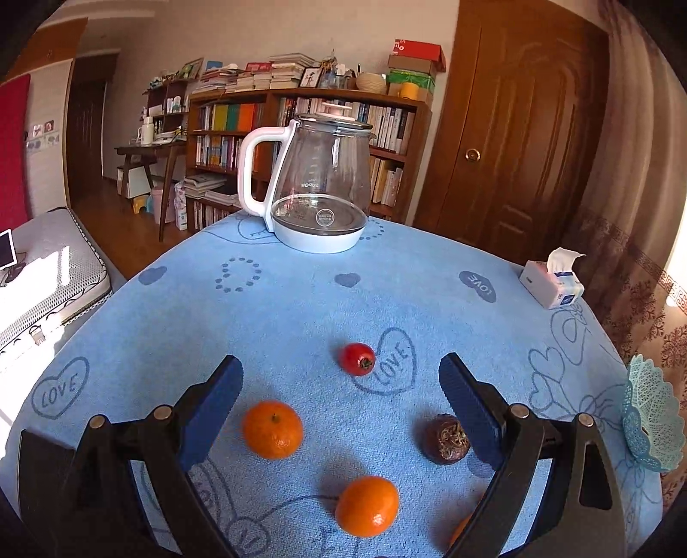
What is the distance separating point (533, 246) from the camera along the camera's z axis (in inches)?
43.36

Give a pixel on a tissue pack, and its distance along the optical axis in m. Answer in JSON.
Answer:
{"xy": [552, 283], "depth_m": 0.357}

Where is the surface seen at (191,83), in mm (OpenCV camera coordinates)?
(-1295, -1734, 1512)

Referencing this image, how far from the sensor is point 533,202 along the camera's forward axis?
1.019 m

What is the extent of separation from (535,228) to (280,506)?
4.786 feet

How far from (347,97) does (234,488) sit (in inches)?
52.73

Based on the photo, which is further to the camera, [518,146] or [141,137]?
[141,137]

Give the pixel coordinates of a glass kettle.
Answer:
(320, 184)

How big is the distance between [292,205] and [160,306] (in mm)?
228

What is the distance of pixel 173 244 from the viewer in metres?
1.716

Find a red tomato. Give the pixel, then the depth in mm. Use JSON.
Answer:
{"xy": [357, 359], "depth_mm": 209}

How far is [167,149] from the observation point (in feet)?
4.588

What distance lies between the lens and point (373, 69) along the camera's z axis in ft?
3.246

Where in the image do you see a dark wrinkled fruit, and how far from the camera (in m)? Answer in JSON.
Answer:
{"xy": [445, 438], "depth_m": 0.159}

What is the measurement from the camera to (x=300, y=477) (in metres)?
0.142

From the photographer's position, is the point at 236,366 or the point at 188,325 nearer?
the point at 236,366

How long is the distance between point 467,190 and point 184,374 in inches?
53.64

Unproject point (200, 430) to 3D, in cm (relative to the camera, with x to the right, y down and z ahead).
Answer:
(-4.5, 4.8, 6.7)

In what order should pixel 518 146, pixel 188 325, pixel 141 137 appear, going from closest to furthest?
pixel 188 325
pixel 518 146
pixel 141 137

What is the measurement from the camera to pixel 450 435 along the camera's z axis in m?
0.160

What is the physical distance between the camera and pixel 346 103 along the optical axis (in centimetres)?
106.3

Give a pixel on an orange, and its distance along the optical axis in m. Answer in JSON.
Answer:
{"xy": [272, 429], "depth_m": 0.140}
